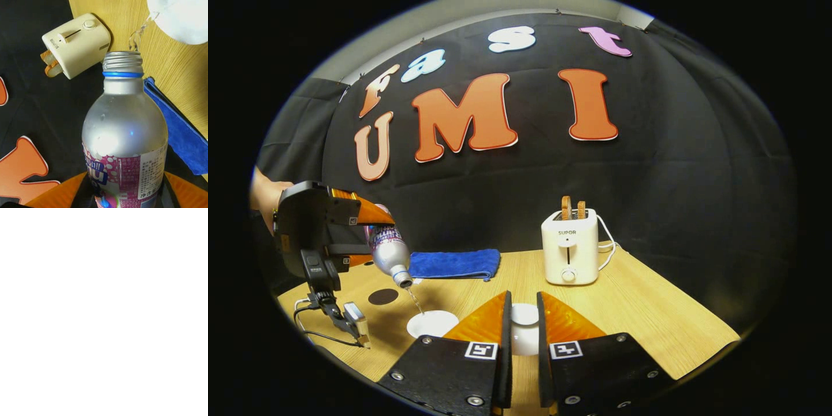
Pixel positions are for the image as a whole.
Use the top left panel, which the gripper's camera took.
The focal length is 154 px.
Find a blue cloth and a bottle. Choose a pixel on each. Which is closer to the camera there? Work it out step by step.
Blue cloth: pixel (185, 137), depth: about 36.6 cm
Bottle: pixel (124, 139), depth: about 8.6 cm
Compare the depths: 8.6 < 36.6
Closer: bottle
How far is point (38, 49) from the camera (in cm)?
41.6
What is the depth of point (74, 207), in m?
0.082
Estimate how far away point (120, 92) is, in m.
0.094
